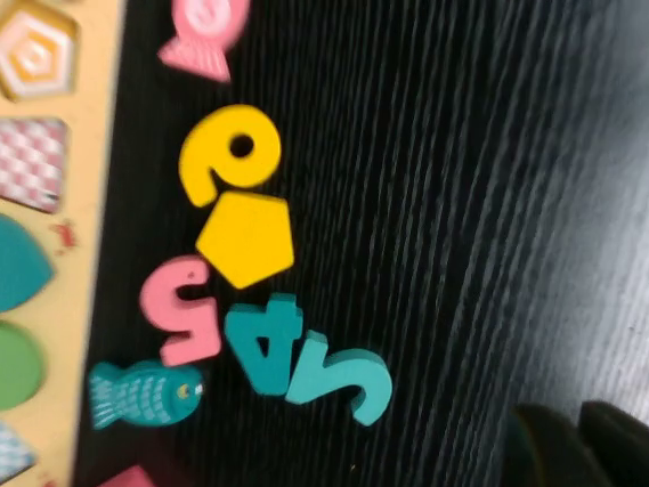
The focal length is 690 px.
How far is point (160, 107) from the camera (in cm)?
24.3
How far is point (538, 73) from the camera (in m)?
0.232
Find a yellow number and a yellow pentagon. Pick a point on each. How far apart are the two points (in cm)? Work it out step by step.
Yellow number: at (205, 153), depth: about 23.7 cm
Yellow pentagon: at (244, 238), depth: about 24.2 cm
Difference in the image plane: about 3.1 cm
Depth difference = 24.2 - 23.7 = 0.5 cm
Distance = sqrt(difference in the image plane^2 + depth difference^2) = sqrt(3.1^2 + 0.5^2) = 3.1 cm
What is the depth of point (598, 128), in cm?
23.5
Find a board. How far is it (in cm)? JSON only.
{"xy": [59, 211], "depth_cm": 24.7}
